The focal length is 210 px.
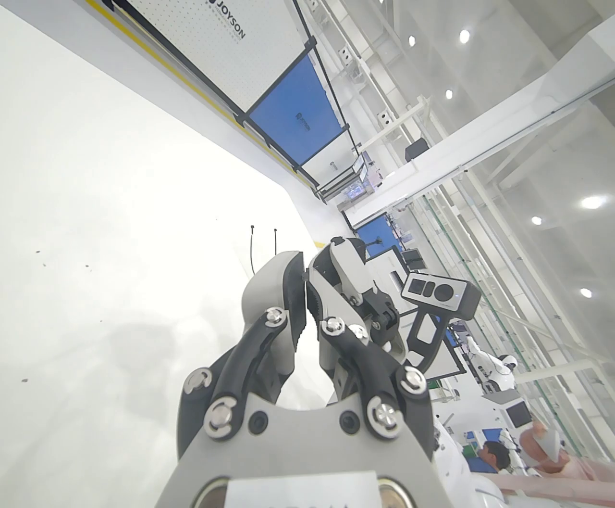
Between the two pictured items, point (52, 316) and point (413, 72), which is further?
point (413, 72)

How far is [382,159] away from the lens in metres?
3.926

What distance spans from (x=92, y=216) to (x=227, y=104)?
192.1 cm

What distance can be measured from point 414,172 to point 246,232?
125.64 inches

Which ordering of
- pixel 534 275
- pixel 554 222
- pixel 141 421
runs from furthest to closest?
pixel 534 275
pixel 554 222
pixel 141 421

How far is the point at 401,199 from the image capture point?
3023mm

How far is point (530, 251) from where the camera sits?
11.053 ft

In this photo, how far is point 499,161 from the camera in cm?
318.3

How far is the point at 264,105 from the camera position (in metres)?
1.695

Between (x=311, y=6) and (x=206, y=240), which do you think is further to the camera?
(x=311, y=6)

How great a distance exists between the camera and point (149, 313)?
0.204m

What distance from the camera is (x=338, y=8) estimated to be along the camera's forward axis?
3.647 m

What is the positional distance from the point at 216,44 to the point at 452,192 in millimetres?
4119

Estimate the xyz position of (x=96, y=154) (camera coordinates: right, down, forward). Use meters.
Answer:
(-0.218, -0.111, 0.228)

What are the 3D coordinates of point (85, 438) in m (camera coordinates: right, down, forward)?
(-0.140, 0.116, 0.139)

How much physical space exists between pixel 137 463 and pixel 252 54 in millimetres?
1995

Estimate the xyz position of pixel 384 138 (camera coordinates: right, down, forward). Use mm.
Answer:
(1505, -2172, 3872)

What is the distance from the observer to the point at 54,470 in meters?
0.124

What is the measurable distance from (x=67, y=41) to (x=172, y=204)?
126.6 centimetres

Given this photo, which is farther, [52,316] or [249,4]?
[249,4]

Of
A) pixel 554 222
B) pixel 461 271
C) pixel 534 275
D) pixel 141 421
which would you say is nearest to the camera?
pixel 141 421

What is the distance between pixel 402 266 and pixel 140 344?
1072 millimetres

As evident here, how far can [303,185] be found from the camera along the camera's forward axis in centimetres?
255.6
